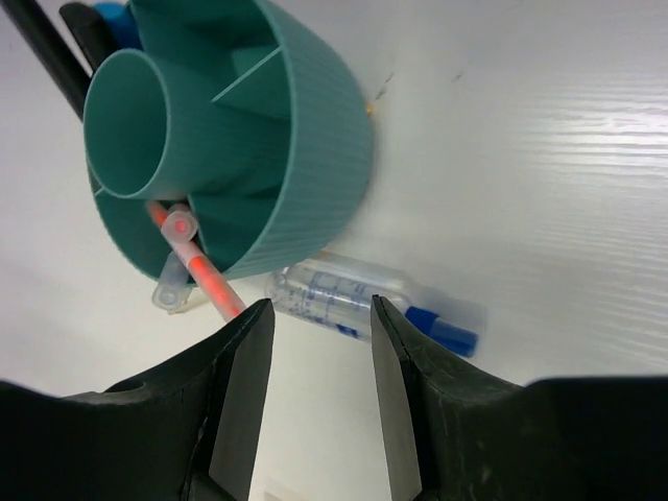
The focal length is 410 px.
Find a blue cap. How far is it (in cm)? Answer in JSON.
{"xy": [453, 338], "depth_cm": 21.6}
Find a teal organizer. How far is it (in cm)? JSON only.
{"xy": [237, 119], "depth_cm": 19.7}
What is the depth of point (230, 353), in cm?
9.2
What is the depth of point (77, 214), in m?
0.428
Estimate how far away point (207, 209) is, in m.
0.205
